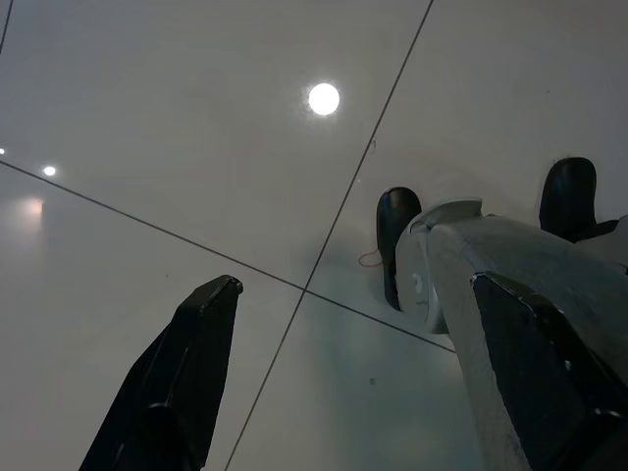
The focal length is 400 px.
Report the depth value at the point at <315, 47>. Give it in inches. Digits only.
22.7
Quick one: depth of the point at <363, 154> in inches? Digits only.
23.9
Assess if the point at <302, 81> is at a larger distance from the camera than the point at <510, 307>. (yes/no)
yes
how far apart the point at <420, 99> and the point at <271, 71>
Give it in inches. Digits only.
9.0
What's the distance to the point at <271, 71> from the camera position in inches? Digits only.
22.9
Depth of the point at <420, 99> from the viewer in inches? Digits only.
23.6
